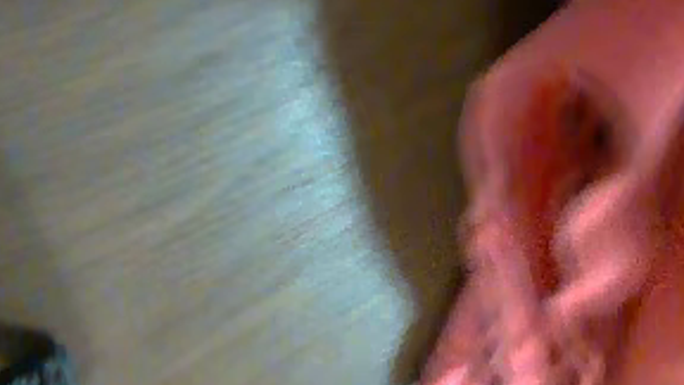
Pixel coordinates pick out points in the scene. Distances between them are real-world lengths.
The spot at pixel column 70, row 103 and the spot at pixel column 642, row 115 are 6.9 cm apart.
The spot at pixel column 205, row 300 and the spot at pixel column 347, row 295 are 2.6 cm apart.
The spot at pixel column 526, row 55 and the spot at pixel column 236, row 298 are 5.3 cm apart.
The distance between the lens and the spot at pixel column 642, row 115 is 9.8 cm.
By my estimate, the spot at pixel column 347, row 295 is 12.8 cm from the camera.
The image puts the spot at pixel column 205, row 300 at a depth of 11.1 cm.
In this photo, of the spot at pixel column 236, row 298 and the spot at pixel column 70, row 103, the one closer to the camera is the spot at pixel column 70, row 103.
